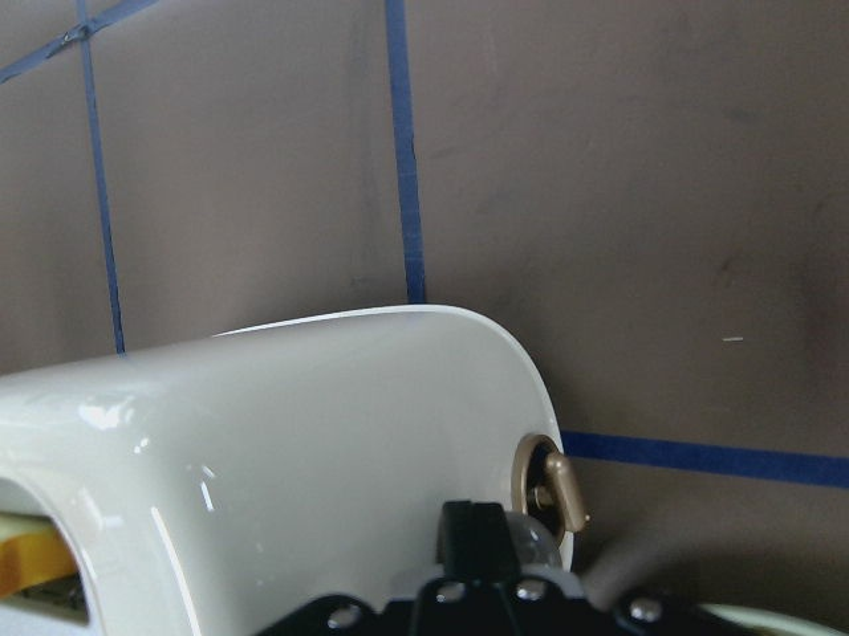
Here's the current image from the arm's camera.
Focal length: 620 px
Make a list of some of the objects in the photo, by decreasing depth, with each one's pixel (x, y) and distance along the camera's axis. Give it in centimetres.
- yellow sponge: [32, 550], 15.4 cm
- white plastic container: [227, 484], 12.7 cm

